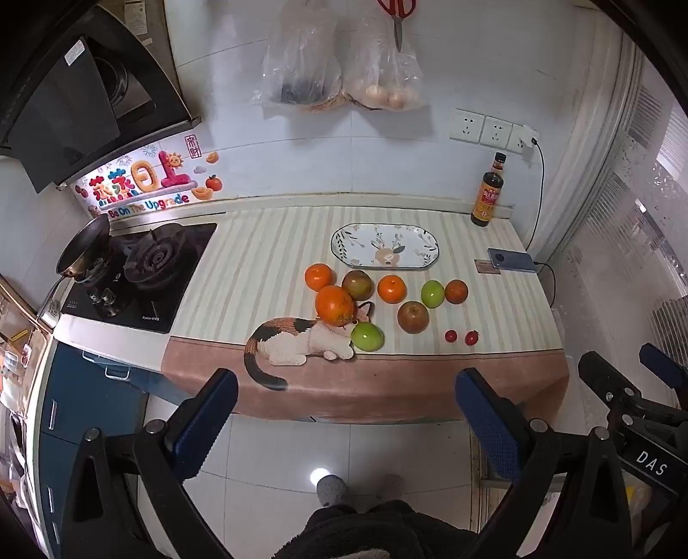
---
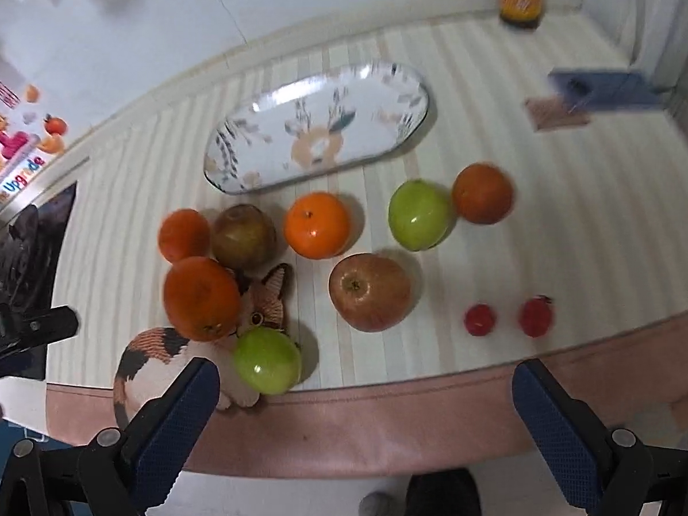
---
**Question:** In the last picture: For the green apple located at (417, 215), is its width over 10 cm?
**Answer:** no

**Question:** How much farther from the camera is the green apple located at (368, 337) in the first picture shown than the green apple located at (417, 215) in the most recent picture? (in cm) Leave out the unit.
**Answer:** 21.8

